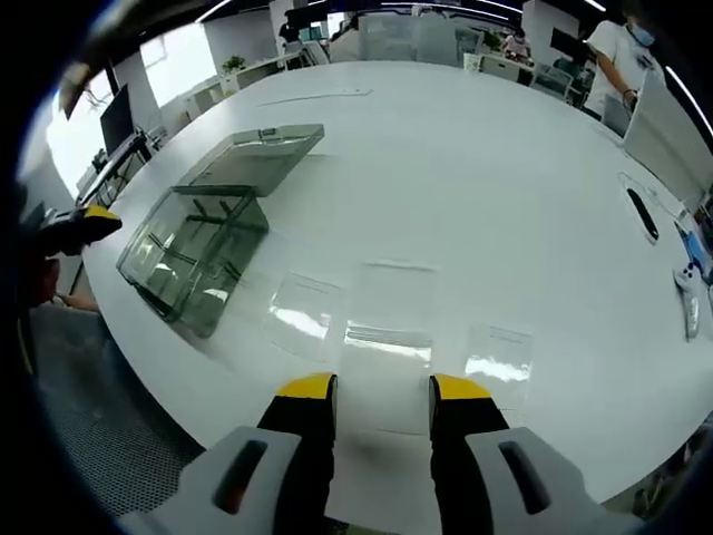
(1) Depth-wise, the box at (195, 251) or the tabletop at (496, 366): which comes first?
Solution: the tabletop
(2) Please tell me the depth of point (236, 382) as seen from the camera.
Solution: 126 mm
(3) Which one is closer to the lens, point (387, 455) or point (215, 280), in this image?
Solution: point (387, 455)
